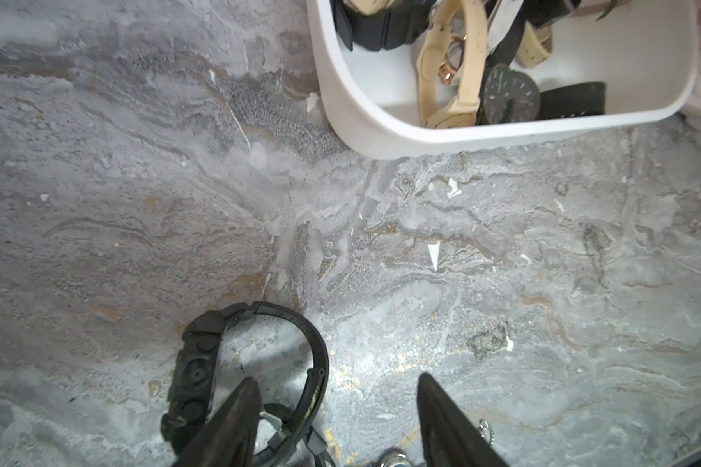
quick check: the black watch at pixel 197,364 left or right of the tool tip That's left.
